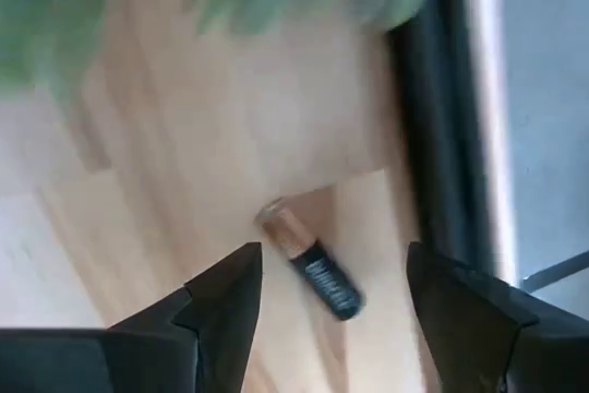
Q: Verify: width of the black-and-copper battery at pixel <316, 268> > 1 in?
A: Nope
